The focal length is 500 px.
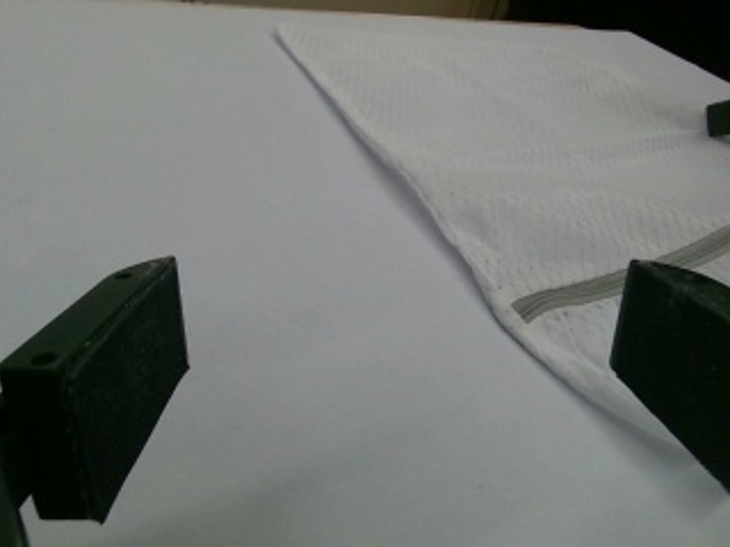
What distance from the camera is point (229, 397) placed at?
0.17 metres

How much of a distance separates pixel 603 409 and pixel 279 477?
0.416ft

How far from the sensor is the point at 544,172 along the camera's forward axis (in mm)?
323

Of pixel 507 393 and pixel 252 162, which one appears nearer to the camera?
pixel 507 393

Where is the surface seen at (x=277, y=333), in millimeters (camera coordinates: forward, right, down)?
(188, -34, 23)

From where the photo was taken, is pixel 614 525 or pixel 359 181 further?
pixel 359 181

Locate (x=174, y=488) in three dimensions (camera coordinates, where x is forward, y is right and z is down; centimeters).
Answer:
(14.1, -5.5, 6.3)

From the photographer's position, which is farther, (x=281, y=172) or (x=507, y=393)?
(x=281, y=172)

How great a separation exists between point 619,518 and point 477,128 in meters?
0.26

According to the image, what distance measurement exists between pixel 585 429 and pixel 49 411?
17.9cm

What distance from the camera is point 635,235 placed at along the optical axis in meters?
0.29

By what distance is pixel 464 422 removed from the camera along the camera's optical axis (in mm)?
177

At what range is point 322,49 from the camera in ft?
1.31

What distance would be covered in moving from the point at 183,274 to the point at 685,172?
0.36 m

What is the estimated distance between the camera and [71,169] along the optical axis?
233 mm

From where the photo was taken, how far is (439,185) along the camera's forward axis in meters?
0.28

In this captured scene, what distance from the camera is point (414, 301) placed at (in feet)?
0.71

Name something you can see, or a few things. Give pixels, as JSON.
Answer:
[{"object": "zip band", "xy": [596, 290]}]
